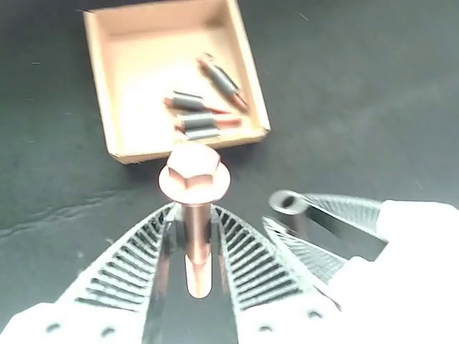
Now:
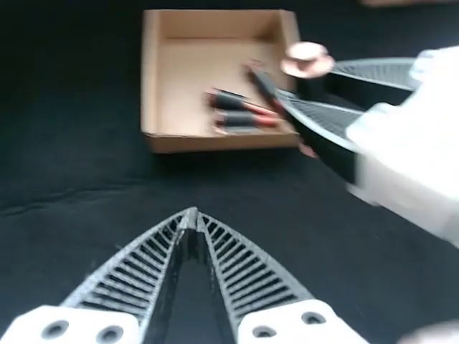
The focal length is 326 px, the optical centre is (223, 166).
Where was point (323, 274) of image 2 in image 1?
hidden
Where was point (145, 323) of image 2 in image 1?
on the gripper
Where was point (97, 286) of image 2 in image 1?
on the gripper
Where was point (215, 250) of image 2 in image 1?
on the gripper
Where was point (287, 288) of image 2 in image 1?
on the gripper
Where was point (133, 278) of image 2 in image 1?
on the gripper
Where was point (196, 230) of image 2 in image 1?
on the gripper
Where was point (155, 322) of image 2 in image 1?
on the gripper
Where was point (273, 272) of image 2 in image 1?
on the gripper
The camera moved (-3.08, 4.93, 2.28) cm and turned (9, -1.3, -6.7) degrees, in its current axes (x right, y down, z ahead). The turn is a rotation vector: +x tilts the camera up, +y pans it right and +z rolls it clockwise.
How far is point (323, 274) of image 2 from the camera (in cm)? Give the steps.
In image 1: hidden, so can't triangulate
Estimated depth ≈ 28.8 cm
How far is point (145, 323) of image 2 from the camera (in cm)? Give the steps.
In image 1: it moves with the camera, so can't triangulate
Estimated depth ≈ 7.5 cm
